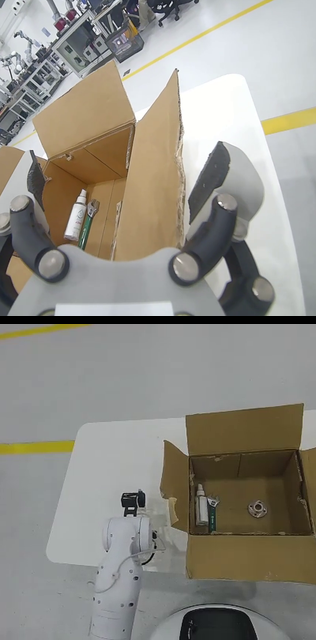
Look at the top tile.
Prompt: depth from camera for the spot at <66, 197>
[mm]
Response: 459 millimetres.

Prompt: depth from camera for the spray bottle at <76, 214>
[mm]
Response: 441 millimetres.

Prompt: depth from camera for the spot at <23, 221>
[mm]
Response: 65 millimetres.

Prompt: depth from camera for the spot at <180, 7>
[mm]
Response: 2607 millimetres.

Prompt: depth from camera for the spot at <194, 142>
[mm]
Response: 429 millimetres.

Prompt: depth from camera for the spot at <235, 184>
[mm]
Response: 88 millimetres.

